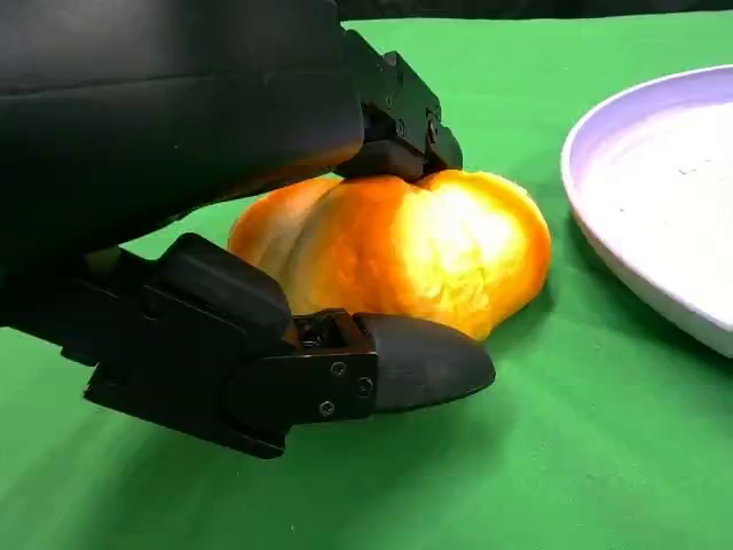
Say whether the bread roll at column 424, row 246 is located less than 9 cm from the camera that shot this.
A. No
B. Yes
A.

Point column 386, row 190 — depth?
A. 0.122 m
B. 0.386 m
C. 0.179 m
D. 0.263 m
A.

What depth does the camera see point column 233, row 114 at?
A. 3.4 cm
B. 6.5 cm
B.

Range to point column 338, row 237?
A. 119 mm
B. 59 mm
A.

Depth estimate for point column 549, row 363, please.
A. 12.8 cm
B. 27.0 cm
A.

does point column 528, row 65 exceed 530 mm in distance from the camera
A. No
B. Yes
A.

